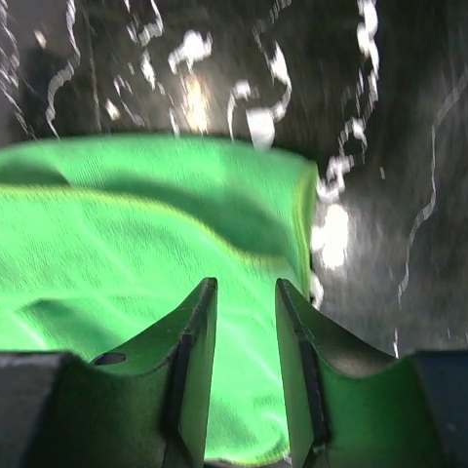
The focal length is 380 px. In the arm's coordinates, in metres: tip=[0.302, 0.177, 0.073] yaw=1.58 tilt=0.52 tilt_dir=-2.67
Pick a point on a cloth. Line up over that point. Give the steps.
Cloth: pixel (73, 241)
Where the gripper would land: (269, 240)
Error right in the image: about -0.109 m
Error up in the image: about -0.008 m
Image right, in the arm's axes = (cos(yaw), sin(yaw)) = (cos(1.58), sin(1.58)) = (-0.009, 1.000)
Image up, in the arm's axes = (-sin(yaw), cos(yaw)) = (-1.000, -0.009)
Move = error right * image right + error up * image up = -0.109 * (-0.009, 1.000) + (-0.008) * (-1.000, -0.009) = (0.009, -0.109) m
New position = tip + move = (0.302, 0.177) + (0.009, -0.109) = (0.311, 0.068) m
Distance to move = sqrt(0.009^2 + (-0.109)^2) = 0.109 m
Lined up before moving (within 0.02 m)? 0.109 >= 0.02, so no
